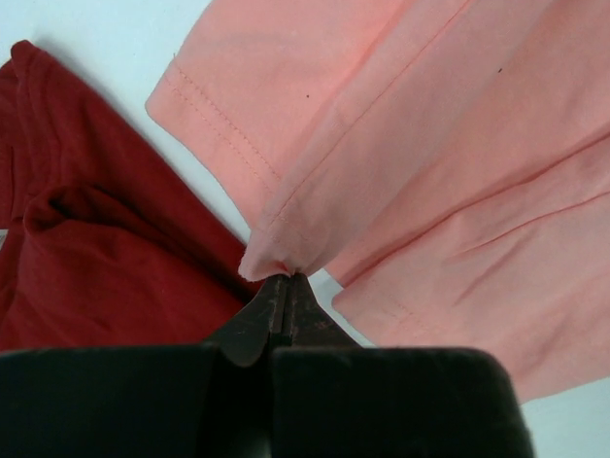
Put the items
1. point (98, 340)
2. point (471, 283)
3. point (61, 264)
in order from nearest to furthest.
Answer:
point (471, 283)
point (61, 264)
point (98, 340)

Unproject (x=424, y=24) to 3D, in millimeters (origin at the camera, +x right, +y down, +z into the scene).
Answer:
(40, -68, 127)

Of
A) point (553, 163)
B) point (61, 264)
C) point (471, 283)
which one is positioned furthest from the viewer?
point (61, 264)

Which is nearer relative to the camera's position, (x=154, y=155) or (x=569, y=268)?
(x=569, y=268)

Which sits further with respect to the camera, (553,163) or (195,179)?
(195,179)

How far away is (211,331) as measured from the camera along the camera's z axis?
0.637 ft

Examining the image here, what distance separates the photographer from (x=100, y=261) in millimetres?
187

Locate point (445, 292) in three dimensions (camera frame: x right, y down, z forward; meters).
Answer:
(0.061, 0.027, 0.164)

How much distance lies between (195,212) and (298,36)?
98 millimetres

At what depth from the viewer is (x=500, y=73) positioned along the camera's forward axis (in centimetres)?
13.2

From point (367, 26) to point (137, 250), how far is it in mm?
143

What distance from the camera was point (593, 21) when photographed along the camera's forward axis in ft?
0.388

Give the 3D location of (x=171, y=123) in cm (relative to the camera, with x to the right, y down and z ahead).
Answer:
(-6.1, -4.8, 17.4)

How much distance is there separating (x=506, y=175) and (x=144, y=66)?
0.166 meters

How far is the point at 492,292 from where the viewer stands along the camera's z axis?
157 millimetres

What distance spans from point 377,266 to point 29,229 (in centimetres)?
15.7

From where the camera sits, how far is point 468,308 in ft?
0.537

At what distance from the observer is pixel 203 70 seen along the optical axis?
159 mm

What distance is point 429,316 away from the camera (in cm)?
17.2

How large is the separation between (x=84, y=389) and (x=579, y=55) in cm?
15.8

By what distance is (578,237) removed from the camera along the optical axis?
137mm

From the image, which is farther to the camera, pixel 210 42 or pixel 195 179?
pixel 195 179

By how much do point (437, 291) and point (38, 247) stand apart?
18.2 cm
